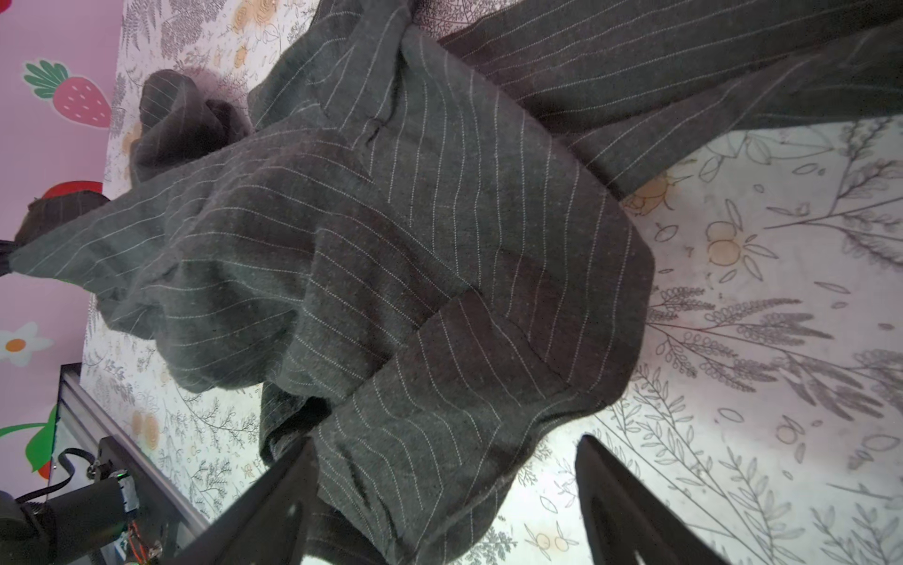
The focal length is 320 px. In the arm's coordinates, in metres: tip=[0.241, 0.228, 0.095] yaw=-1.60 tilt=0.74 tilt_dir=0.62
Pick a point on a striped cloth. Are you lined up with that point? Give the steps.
Striped cloth: at (393, 255)
Going straight down, the gripper lands at: (496, 411)
Offset right in the image ≈ -0.053 m
Offset up in the image ≈ 0.066 m
Image right, in the arm's axes = (cos(yaw), sin(yaw)) = (cos(-1.60), sin(-1.60)) = (-0.029, -1.000)
Image up, in the arm's axes = (-sin(yaw), cos(yaw)) = (1.000, -0.029)
Move = offset right · image right + offset up · image up = -0.053 · (-0.029, -1.000) + 0.066 · (1.000, -0.029) = (0.068, 0.051) m
Target = tip + move = (0.241, 0.228) + (0.068, 0.051) = (0.309, 0.279) m
Length of the move = √(0.068² + 0.051²) = 0.085 m
Lined up (within 0.02 m)? 0.085 ≥ 0.02, so no
